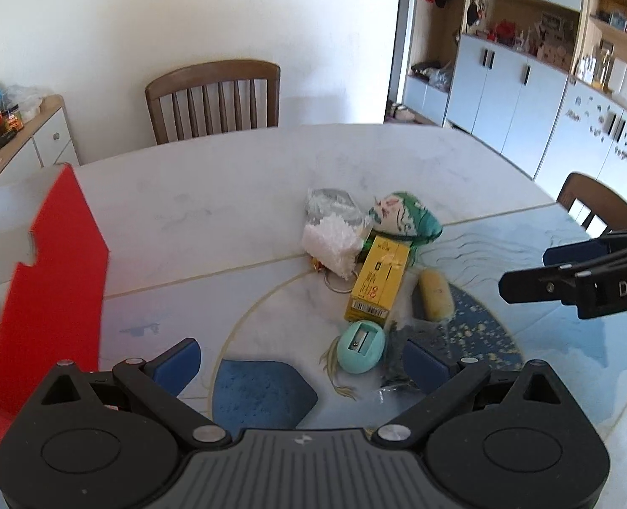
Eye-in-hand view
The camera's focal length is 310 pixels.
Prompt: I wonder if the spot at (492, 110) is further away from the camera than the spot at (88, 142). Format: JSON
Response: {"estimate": true}

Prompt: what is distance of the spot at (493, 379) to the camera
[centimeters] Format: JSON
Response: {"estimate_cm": 8.2}

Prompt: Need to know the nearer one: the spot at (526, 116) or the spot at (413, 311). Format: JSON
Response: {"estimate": "spot at (413, 311)"}

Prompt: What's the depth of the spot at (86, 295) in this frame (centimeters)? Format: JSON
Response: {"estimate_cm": 20.1}

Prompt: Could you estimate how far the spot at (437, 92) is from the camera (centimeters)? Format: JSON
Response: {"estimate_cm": 234.5}

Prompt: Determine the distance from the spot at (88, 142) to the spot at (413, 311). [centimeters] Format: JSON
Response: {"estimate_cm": 120.2}

